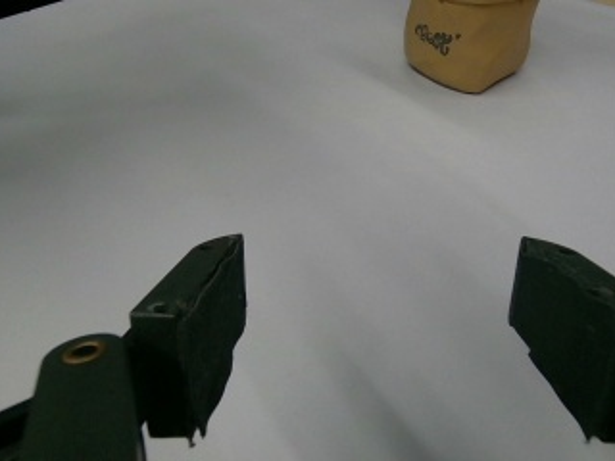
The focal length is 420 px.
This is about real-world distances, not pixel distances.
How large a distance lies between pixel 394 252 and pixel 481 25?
152 millimetres

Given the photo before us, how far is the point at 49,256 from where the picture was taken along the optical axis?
24.1 cm

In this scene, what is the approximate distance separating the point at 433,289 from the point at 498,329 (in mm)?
32

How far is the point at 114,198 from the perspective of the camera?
10.42 inches

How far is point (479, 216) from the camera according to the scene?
0.206m

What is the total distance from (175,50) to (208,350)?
38.1cm

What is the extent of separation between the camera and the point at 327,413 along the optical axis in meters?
0.157

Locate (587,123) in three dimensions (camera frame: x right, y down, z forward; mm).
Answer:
(168, -64, 238)

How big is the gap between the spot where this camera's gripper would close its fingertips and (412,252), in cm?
9.4

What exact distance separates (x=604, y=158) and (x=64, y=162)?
341 millimetres

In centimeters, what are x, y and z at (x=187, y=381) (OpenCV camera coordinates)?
(-2.0, 2.5, 7.0)

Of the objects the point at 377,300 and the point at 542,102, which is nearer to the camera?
the point at 377,300

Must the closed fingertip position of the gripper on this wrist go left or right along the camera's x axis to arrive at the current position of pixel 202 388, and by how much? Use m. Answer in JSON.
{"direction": "left", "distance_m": 0.036}

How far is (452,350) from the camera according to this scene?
16.4 cm

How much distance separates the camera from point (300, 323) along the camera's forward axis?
0.185 m

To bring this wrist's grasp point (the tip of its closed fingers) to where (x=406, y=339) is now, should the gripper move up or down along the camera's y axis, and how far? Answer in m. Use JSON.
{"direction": "down", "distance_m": 0.039}

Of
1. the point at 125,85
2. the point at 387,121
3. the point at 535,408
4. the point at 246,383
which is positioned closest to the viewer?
the point at 535,408

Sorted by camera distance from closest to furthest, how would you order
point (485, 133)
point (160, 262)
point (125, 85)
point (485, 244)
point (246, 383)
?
point (246, 383), point (485, 244), point (160, 262), point (485, 133), point (125, 85)

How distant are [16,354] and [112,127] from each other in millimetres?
179

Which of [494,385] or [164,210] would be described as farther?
[164,210]

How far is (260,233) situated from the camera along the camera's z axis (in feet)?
0.736

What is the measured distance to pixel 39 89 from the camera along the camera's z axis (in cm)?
38.3

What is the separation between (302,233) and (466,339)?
0.313 feet

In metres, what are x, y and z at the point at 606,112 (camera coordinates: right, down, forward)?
(0.183, -0.073, 0.242)

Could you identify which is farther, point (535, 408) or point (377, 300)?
point (377, 300)

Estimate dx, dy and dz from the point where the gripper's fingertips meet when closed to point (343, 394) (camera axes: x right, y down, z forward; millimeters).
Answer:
(-3, 57, 50)

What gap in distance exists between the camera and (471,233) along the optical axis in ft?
0.656
